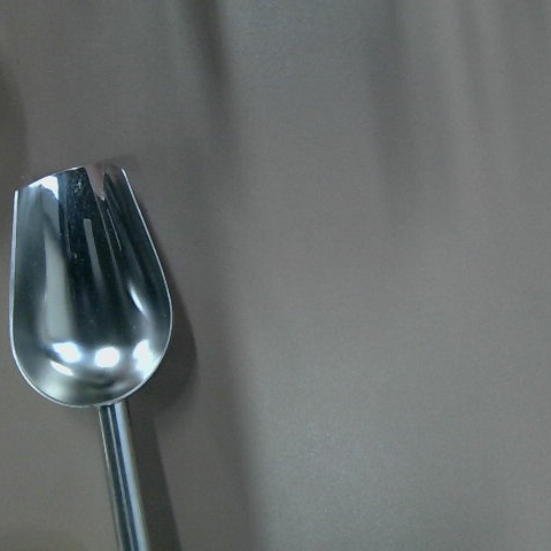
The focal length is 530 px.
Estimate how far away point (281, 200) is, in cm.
33.7
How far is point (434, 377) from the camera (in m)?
0.341
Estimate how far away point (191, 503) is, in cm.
35.3
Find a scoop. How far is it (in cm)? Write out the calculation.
Position in the image: (88, 295)
Opposite edges: (14, 357), (162, 357)
Apparent span = 162 - 14 = 148 px
True span ≈ 8.5 cm
Depth = focal length · true span / apparent span = 530 · 8.5 / 148 = 30.4 cm
